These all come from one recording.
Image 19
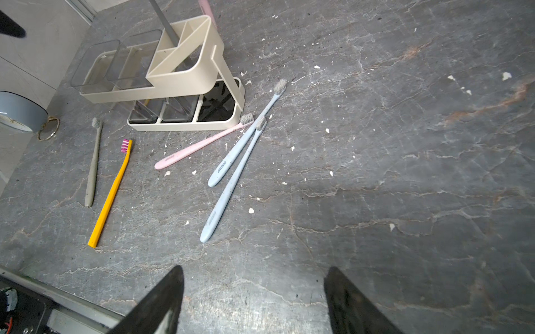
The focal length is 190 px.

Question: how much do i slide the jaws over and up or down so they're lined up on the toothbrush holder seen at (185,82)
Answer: 8.3 centimeters to the left and 7.3 centimeters up

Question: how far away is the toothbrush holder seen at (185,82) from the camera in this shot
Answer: 21.2 centimeters

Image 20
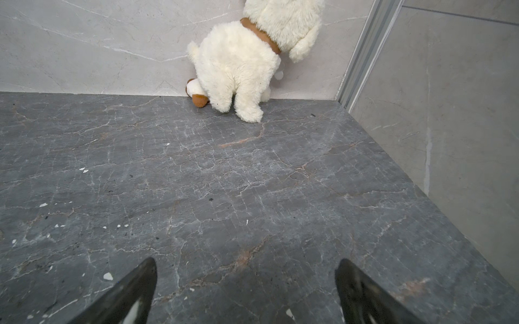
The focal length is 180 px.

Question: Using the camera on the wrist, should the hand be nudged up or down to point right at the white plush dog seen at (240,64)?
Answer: up

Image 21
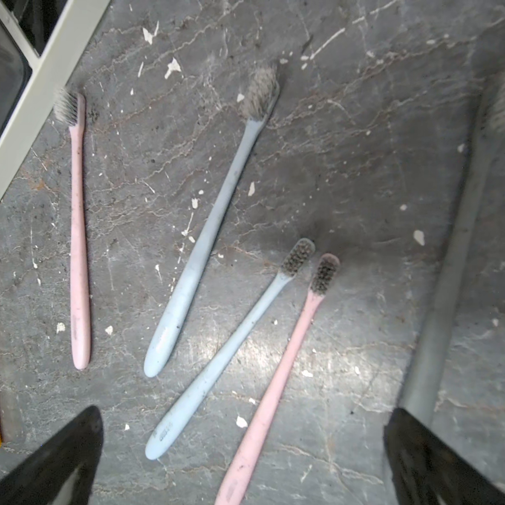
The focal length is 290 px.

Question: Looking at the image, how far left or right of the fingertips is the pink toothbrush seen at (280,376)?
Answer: 1.6 centimeters to the right

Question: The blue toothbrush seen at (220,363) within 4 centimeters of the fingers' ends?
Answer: no

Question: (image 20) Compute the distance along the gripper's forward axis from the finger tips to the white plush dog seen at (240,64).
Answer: 26.4 centimeters

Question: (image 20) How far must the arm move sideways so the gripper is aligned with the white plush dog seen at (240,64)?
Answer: 1.7 centimeters to the left

